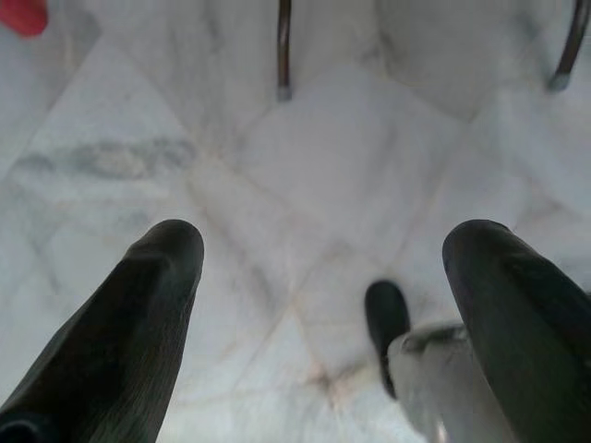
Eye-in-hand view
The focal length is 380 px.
Q1. Which is the more faraway one, the spot at (538, 316) or the spot at (307, 274)?
A1. The spot at (307, 274).

Q2. The spot at (307, 274) from the spot at (392, 71), distance?
A2. 379 mm.

Q3. What is the distance between the camera and the spot at (392, 71)?
A3. 646 mm.

Q4. Work out how far the spot at (169, 42) is from the camera's viewpoint.
A4. 702 mm.

Q5. Can you tell how far the spot at (54, 59) is from the camera?
A5. 761 mm.

